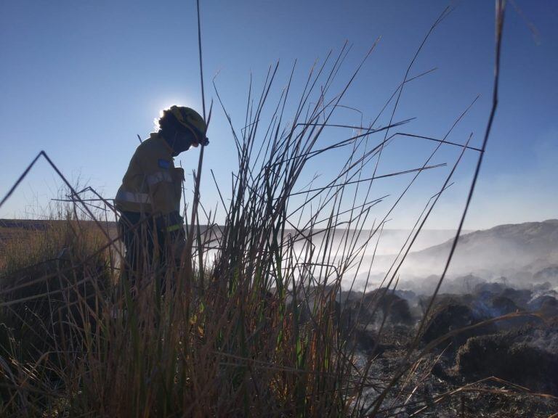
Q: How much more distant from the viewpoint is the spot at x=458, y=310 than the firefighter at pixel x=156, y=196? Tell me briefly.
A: Looks like 0.82 m.
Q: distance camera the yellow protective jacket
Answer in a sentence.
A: The camera is 3.01 m from the yellow protective jacket.
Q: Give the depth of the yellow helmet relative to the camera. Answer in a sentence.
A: Its depth is about 3.26 m.
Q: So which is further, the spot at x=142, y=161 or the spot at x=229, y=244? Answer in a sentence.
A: The spot at x=142, y=161 is further.
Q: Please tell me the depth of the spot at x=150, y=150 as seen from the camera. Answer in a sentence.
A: I'd say 3.22 m.
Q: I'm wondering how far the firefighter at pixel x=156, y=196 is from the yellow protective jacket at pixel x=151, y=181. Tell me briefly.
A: Roughly 0.11 m.
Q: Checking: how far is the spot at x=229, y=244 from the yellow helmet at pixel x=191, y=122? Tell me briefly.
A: Just about 1.70 m.
